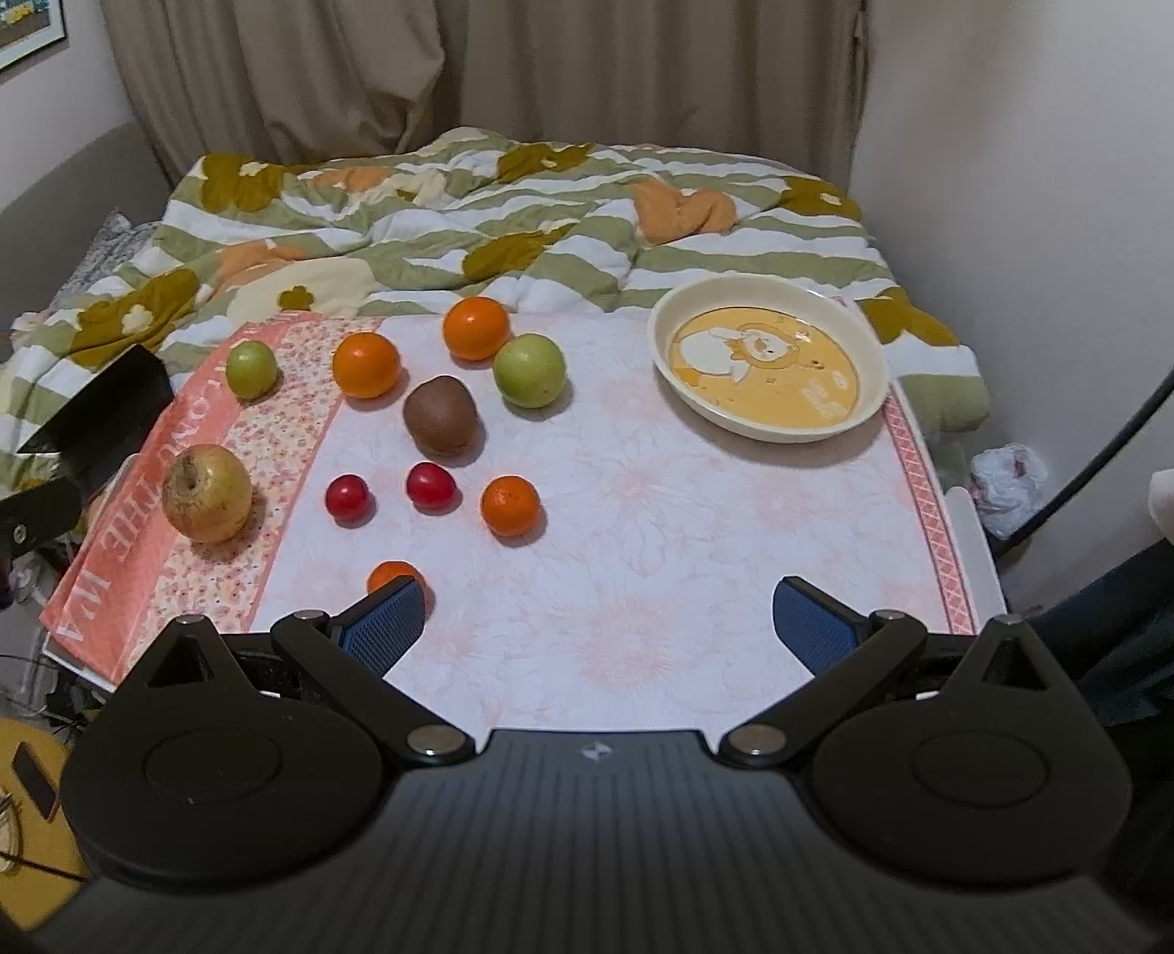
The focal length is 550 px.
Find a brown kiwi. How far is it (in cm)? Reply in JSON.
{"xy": [439, 414], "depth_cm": 36.7}
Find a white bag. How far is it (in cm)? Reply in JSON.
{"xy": [1010, 480], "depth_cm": 67.3}
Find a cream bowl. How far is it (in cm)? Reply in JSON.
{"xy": [771, 358], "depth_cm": 44.2}
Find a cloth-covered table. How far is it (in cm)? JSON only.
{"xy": [660, 558], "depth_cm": 33.2}
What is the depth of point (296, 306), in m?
0.808
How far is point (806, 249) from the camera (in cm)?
90.1
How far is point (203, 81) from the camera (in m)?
1.006
